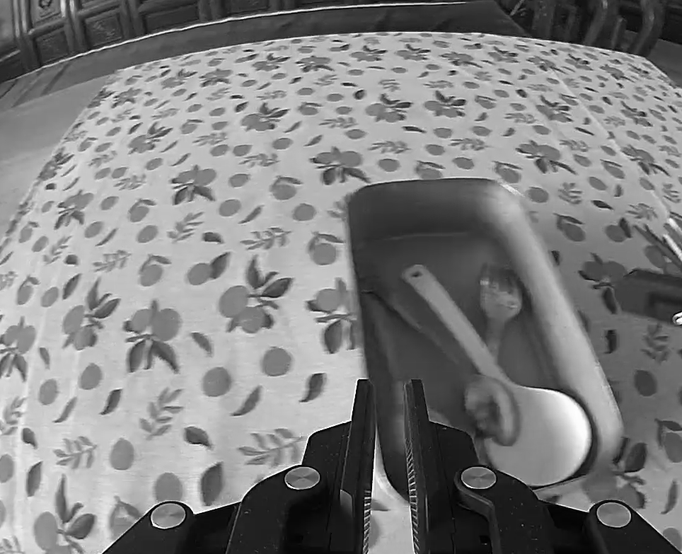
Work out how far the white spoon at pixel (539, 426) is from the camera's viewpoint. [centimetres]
21.2
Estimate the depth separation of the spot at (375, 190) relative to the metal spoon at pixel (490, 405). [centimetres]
6.4
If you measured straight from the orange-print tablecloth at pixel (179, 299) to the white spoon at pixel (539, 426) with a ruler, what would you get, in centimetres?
25.5
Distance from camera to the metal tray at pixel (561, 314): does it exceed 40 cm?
No
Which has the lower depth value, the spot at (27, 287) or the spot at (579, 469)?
spot at (579, 469)
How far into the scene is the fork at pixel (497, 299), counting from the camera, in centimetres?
26.5
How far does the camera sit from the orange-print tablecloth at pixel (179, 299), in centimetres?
30.5
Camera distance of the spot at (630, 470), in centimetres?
20.1
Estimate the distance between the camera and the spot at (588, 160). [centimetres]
39.0
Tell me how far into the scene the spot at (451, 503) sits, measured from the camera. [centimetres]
7.5
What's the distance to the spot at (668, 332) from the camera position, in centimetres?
25.7
